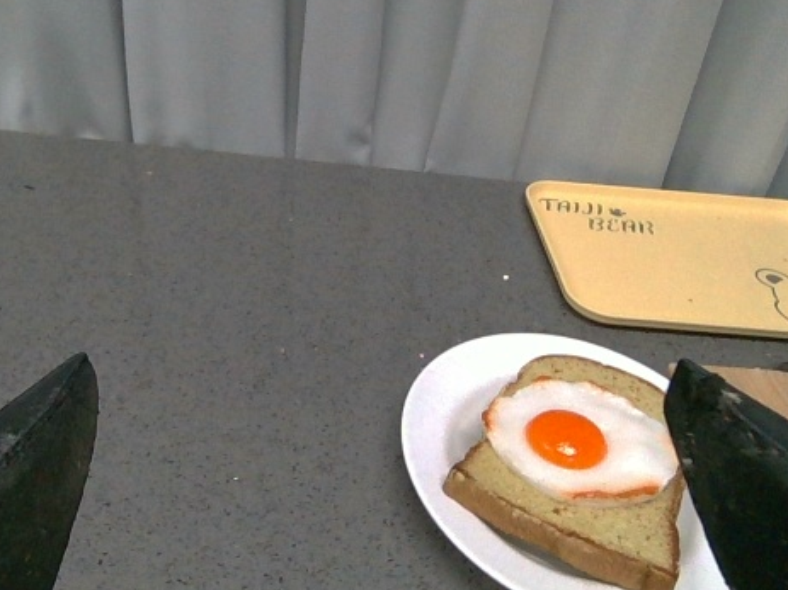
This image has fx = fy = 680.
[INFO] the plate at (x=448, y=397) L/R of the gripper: right
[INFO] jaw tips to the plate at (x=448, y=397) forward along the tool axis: 250 mm
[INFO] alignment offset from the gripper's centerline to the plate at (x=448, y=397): 76 mm to the right and 227 mm down
